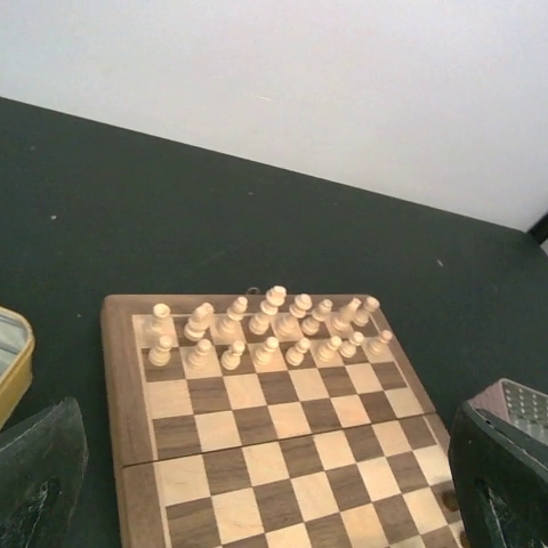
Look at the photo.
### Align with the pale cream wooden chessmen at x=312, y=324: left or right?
right

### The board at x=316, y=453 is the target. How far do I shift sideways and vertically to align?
Adjust 3.5 centimetres to the right and 20.0 centimetres down.

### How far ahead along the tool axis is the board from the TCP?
Around 18.0 centimetres forward.

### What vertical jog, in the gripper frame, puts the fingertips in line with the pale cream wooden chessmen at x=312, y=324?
For the arm to point straight at the pale cream wooden chessmen at x=312, y=324, its up/down shift in the gripper frame is 15.1 centimetres down.

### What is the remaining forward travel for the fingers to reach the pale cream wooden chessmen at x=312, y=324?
About 28.9 centimetres along the axis.

